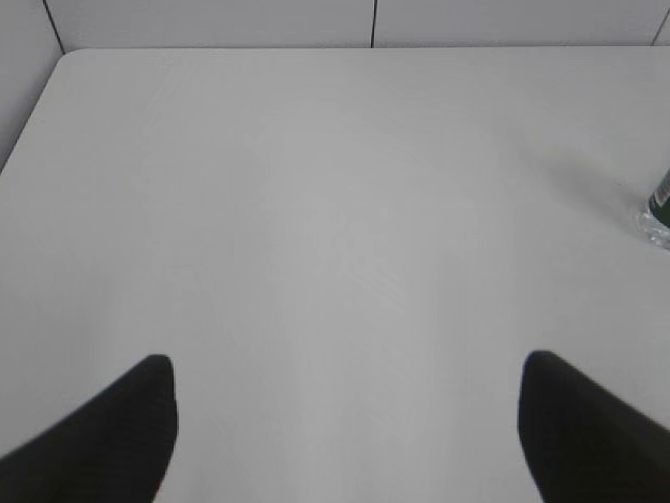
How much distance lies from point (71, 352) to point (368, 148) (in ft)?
1.10

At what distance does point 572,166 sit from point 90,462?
0.55m

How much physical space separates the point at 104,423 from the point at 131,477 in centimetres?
1.3

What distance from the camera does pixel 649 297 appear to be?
43.5 centimetres

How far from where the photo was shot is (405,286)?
0.44 meters

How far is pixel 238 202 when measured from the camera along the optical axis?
1.659 feet

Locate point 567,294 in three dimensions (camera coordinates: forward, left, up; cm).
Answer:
(43.6, -19.1, -3.5)

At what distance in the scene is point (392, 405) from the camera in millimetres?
374

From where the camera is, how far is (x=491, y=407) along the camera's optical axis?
1.228ft

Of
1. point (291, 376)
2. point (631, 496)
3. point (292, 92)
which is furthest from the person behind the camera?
point (292, 92)

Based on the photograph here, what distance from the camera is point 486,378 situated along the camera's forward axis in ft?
1.27

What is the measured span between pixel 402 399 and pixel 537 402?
0.935 feet

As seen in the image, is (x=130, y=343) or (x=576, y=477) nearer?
(x=576, y=477)

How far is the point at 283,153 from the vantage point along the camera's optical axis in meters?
0.55

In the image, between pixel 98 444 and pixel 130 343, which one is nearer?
pixel 98 444

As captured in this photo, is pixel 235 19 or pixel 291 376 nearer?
pixel 291 376

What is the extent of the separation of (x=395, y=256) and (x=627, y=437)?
0.39m

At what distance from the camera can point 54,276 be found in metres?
0.45

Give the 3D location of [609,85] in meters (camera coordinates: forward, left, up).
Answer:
(0.634, -0.330, 0.200)

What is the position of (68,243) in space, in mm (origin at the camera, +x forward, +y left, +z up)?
(471, 236, 7)

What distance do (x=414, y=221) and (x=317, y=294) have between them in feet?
0.40

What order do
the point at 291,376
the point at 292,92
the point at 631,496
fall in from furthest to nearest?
the point at 292,92 > the point at 291,376 > the point at 631,496

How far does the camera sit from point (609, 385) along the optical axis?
385 millimetres
